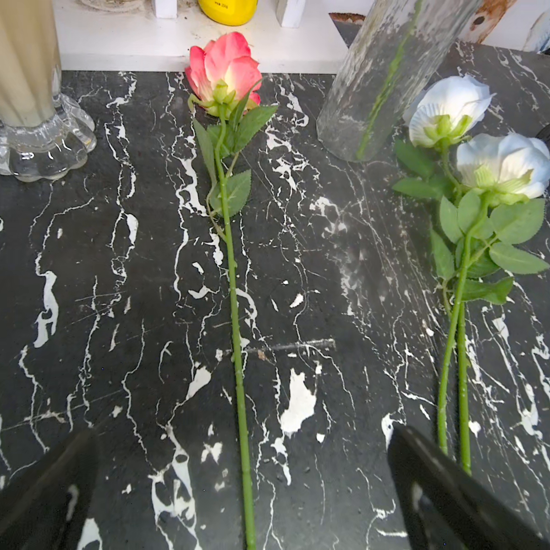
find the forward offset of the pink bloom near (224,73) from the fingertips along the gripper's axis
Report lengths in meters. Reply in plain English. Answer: The along-axis distance from the fingertips to the pink bloom near (224,73) works out to 0.274m.
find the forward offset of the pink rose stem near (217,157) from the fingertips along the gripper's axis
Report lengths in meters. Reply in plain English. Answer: The along-axis distance from the fingertips to the pink rose stem near (217,157) works out to 0.237m.
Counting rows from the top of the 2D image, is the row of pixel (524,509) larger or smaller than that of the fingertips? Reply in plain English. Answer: The row number is larger for pixel (524,509).
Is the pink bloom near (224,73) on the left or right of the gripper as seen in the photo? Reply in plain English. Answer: With respect to the fingers, the pink bloom near (224,73) is located on the left.
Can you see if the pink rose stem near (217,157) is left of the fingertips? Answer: Yes
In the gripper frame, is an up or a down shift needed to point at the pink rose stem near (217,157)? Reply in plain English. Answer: In the gripper's own frame, pointing straight at the pink rose stem near (217,157) requires the gripper to move up.
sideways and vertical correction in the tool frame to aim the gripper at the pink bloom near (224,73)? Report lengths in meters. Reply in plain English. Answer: Aligning the claw with the pink bloom near (224,73) in gripper coordinates takes 0.021m left and 0.110m up.
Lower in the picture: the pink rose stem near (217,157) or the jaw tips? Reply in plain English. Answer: The jaw tips are lower in the picture.
